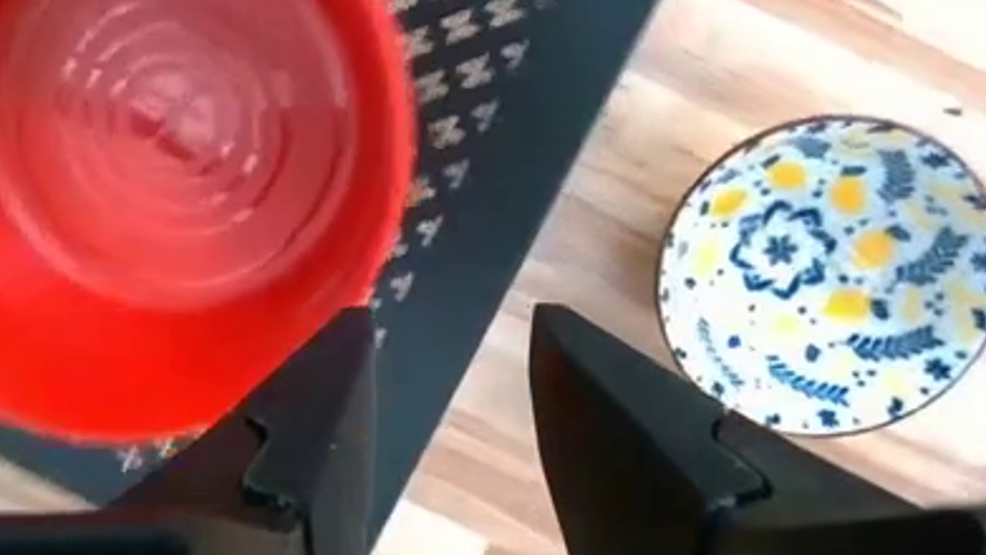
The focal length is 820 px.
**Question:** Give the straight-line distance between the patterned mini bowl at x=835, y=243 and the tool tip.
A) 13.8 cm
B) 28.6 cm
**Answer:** B)

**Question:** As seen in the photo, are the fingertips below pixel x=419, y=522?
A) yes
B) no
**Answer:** B)

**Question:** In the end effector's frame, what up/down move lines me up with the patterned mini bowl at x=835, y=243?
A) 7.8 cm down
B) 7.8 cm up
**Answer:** A)

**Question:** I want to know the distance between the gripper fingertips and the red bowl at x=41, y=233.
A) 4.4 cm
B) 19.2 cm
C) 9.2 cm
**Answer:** C)

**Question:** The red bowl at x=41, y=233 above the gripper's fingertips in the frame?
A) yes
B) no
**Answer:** A)

